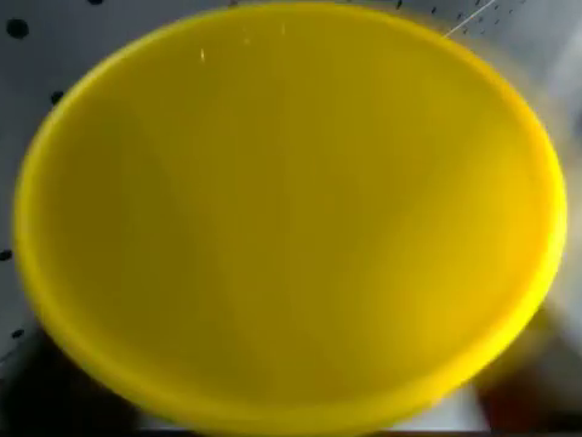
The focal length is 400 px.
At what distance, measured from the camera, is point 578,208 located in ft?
1.009

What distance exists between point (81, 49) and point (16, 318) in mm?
133

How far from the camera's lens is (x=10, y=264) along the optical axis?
6.42 inches

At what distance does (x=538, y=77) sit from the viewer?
1.303ft

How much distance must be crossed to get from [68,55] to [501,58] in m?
0.411

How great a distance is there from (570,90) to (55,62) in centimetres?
42.3

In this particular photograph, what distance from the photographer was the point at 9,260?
0.530 ft

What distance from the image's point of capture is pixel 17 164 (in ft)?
0.463

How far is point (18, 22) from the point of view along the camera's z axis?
117mm

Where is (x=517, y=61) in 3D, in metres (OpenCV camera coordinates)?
(0.219, -0.153, 0.412)

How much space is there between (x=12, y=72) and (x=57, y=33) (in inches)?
0.76

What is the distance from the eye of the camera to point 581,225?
299mm

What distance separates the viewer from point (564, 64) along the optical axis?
0.408 meters

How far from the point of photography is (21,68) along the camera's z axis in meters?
0.124

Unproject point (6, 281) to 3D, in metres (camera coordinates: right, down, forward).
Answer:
(-0.128, 0.028, 0.167)

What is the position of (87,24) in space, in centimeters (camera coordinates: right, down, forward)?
(-7.0, -6.7, 13.3)
